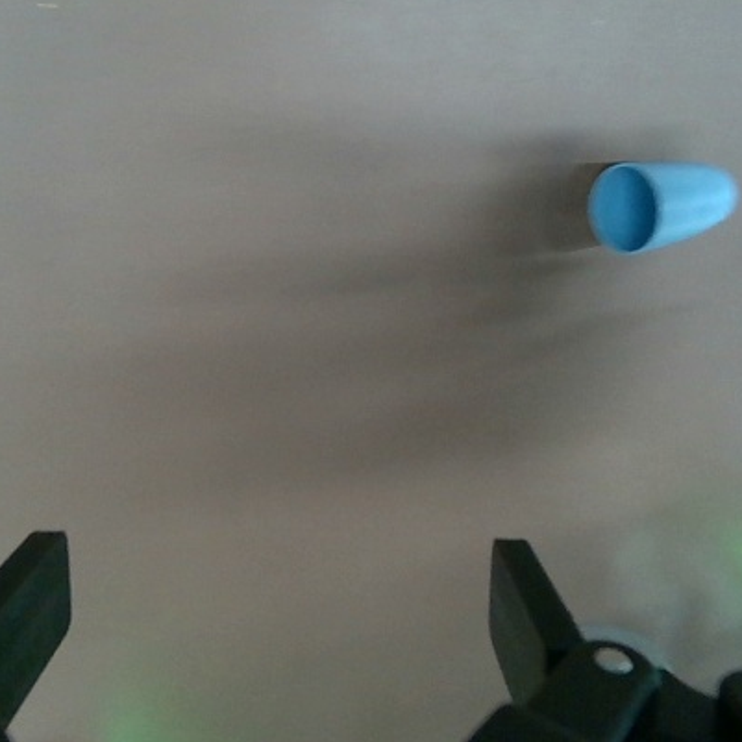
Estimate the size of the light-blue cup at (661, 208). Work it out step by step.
Actual size ≈ 12.8 cm
Edge pixels: (589, 208), (733, 208)
Size in pixels = 733 - 589 = 144 px
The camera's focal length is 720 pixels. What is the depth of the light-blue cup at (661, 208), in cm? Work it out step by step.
Depth = focal length * actual size / size in pixels = 720 * 12.8 / 144 = 64.0 cm
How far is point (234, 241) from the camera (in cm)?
54.9
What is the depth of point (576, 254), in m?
0.66
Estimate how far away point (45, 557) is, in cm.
14.0
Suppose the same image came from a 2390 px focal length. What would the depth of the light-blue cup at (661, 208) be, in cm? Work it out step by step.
Depth = focal length * actual size / size in pixels = 2390 * 12.8 / 144 = 212.4 cm
